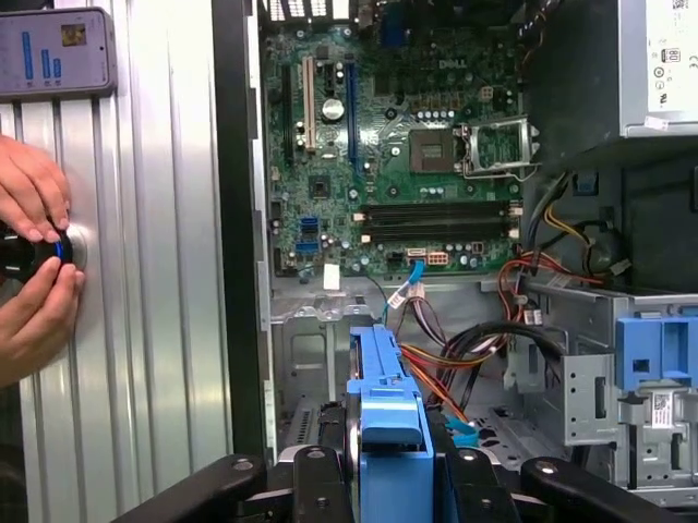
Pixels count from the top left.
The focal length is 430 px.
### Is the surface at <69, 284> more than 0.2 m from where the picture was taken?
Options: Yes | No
Yes

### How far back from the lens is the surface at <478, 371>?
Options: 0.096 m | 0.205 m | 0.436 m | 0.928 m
0.436 m

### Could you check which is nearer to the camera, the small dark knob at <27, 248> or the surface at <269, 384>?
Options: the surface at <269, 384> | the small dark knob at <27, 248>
the surface at <269, 384>

